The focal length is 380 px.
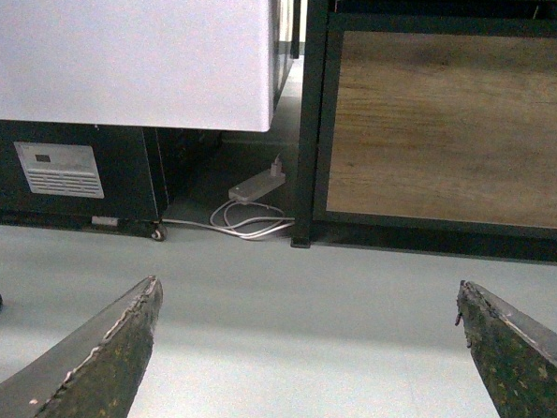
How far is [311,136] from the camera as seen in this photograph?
32.68 inches

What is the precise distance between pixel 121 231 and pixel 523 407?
41.35 inches

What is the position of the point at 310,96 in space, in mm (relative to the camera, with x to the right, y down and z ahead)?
(67, -236, 784)

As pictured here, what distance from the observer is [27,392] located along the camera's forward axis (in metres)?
0.059

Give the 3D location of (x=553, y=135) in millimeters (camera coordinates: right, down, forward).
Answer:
(588, -157, 796)

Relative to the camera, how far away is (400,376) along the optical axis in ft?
2.244

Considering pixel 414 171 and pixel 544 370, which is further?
pixel 414 171

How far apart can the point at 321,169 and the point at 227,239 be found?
1.060ft

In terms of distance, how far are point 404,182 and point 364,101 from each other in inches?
8.72

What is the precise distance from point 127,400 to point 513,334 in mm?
85

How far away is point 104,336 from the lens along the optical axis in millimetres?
72

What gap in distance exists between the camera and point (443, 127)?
810 mm

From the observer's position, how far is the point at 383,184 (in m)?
0.898

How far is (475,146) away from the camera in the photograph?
824 mm

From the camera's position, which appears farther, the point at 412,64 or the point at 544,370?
the point at 412,64

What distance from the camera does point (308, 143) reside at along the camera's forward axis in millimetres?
840

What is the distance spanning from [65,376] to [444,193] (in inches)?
36.97

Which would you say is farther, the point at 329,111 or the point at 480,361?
the point at 329,111

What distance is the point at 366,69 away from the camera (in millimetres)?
765

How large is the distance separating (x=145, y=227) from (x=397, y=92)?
71.2 centimetres

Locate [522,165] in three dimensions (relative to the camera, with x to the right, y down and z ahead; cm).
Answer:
(54.9, -9.8, 83.7)
